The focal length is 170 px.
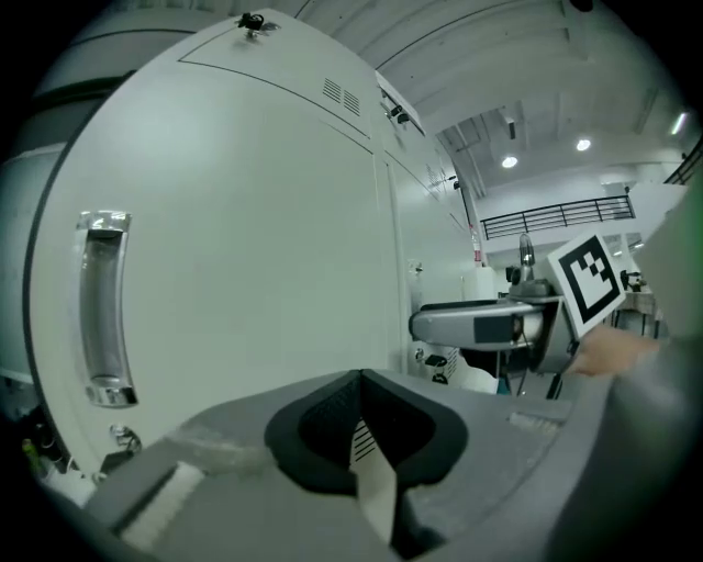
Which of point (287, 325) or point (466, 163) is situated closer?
point (287, 325)

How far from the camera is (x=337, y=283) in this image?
0.135m

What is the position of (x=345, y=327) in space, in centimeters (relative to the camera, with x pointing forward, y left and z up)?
(13.5, 0.8, -3.7)

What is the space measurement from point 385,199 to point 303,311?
0.167 metres

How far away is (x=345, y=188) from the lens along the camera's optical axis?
0.151 metres

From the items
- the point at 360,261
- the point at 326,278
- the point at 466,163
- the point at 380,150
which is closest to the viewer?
the point at 326,278

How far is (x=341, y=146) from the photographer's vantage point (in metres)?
0.153

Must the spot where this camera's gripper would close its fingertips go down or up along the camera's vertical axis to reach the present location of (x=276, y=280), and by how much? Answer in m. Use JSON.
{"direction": "up", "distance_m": 0.055}

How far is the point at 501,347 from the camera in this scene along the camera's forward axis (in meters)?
0.098

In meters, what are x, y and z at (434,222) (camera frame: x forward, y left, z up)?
(0.302, -0.158, 0.123)

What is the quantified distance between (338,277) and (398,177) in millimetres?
200

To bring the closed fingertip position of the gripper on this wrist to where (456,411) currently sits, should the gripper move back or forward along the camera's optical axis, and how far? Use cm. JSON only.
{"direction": "back", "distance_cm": 6.0}

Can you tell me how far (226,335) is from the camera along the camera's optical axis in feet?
0.259

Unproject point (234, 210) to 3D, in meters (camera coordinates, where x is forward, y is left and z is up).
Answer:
(0.086, 0.076, 0.047)

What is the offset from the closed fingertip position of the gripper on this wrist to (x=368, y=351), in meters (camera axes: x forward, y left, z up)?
(0.040, -0.005, -0.011)

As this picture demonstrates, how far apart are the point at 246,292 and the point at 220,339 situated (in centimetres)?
3.2

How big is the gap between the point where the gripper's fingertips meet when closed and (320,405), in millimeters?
51

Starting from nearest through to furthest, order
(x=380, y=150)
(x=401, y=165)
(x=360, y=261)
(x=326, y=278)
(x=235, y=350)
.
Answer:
1. (x=235, y=350)
2. (x=326, y=278)
3. (x=360, y=261)
4. (x=380, y=150)
5. (x=401, y=165)

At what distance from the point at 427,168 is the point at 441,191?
2.90 inches

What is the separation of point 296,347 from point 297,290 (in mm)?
40

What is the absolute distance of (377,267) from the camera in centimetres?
16.9

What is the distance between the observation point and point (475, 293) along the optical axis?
52.3 centimetres

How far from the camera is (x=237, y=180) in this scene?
8.7cm

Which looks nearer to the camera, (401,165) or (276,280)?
(276,280)

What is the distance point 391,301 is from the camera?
180mm

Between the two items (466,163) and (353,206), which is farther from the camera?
(466,163)

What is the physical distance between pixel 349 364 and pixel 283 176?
0.164 metres
